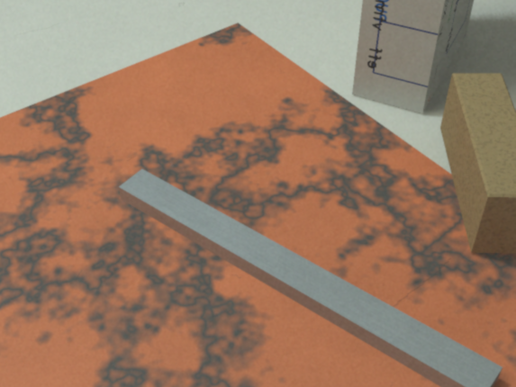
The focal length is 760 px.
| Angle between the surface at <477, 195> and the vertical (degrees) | 0 |
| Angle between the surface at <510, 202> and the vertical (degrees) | 1 |
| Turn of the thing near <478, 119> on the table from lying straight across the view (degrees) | 89 |
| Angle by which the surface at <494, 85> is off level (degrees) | 0 |
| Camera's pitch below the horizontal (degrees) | 43 |
